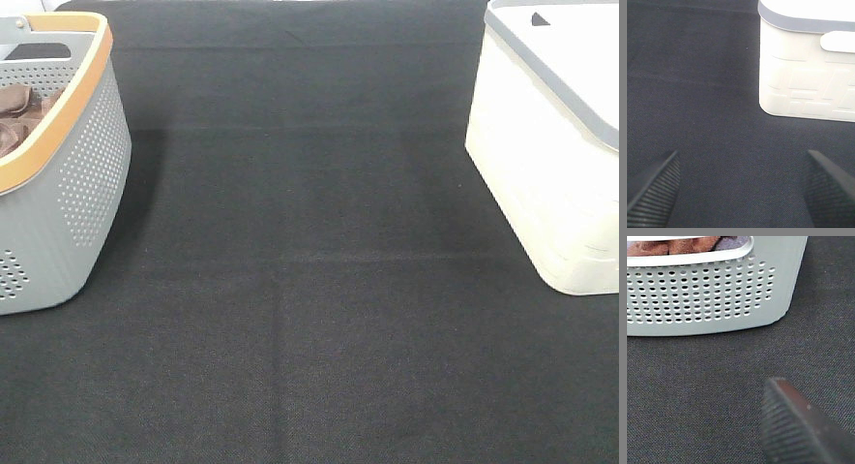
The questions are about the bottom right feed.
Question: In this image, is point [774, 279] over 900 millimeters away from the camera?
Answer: No.

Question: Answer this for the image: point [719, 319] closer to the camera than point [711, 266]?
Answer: No.

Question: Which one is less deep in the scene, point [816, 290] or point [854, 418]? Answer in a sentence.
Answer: Of point [816, 290] and point [854, 418], the camera is closer to point [854, 418].

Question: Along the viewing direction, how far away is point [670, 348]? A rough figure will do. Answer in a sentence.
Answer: From the look of it, point [670, 348] is 428 millimeters from the camera.

